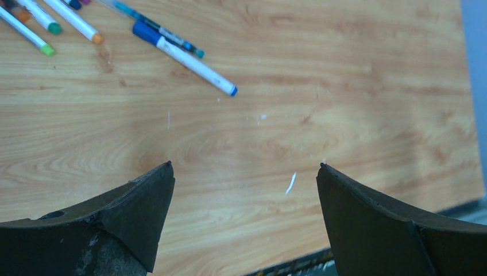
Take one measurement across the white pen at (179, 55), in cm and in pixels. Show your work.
Physical span ≈ 14.3 cm
Edges: (133, 24), (235, 94)
Span in pixels = sqrt((235 - 133)^2 + (94 - 24)^2) = 124 px
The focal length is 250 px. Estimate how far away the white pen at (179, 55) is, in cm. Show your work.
Depth = focal length * physical span / span in pixels = 250 * 14.3 / 124 = 28.8 cm
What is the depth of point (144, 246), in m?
0.107
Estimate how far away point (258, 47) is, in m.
0.364
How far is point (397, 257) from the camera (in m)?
0.071
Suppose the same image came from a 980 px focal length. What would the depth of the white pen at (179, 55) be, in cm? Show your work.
Depth = focal length * physical span / span in pixels = 980 * 14.3 / 124 = 113.0 cm
